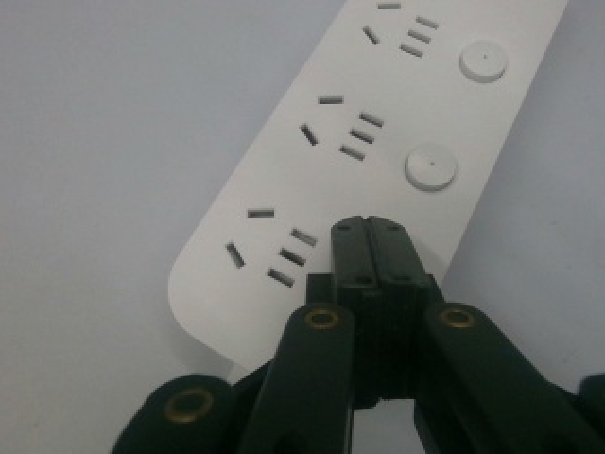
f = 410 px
Input: If the image were spun half a turn in its own plane, would the white power strip lie to the right or left of the round button seen at column 484, row 57?
Output: right
Input: If you average the pixel positions of the round button seen at column 484, row 57 and the white power strip, is the result to the left or right of the white power strip?
Output: right
